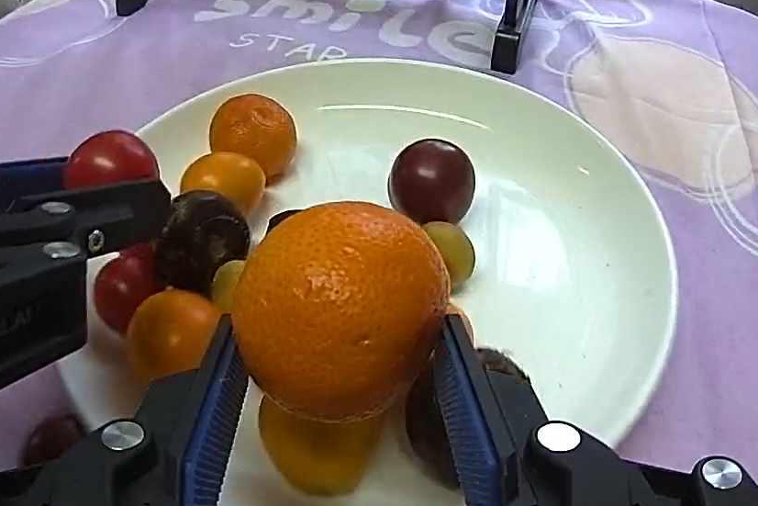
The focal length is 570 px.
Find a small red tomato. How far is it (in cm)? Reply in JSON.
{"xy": [112, 155], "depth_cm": 15.4}
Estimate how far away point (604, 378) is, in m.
0.174
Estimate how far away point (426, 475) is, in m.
0.162
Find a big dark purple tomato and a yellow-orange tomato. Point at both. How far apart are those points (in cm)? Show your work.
Big dark purple tomato: pixel (433, 180), depth ≈ 22.9 cm
Yellow-orange tomato: pixel (235, 176), depth ≈ 24.1 cm
Gap across the image ≈ 8.3 cm
Depth gap = 24.1 − 22.9 = 1.2 cm
Total distance = √(gap across the image² + depth gap²) = √(8.3² + 1.2²) = 8.4 cm
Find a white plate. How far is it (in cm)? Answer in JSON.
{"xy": [571, 288], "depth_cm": 21.8}
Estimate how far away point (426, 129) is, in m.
0.295
